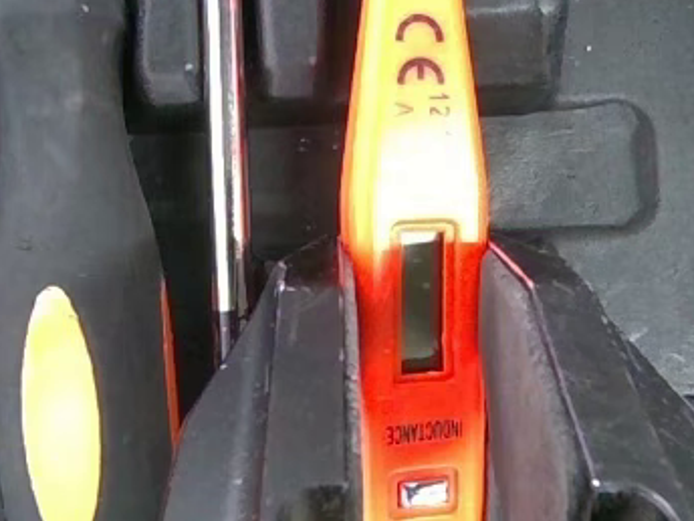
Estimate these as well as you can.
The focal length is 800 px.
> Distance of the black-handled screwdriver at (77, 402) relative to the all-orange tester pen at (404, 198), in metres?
0.044 metres
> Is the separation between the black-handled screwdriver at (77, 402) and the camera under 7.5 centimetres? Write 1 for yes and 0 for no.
0
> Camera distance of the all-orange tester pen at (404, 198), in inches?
3.5 inches
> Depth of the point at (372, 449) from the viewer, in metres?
0.094 metres
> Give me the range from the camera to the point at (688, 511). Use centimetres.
6.0 centimetres
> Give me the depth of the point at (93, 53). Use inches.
3.8 inches
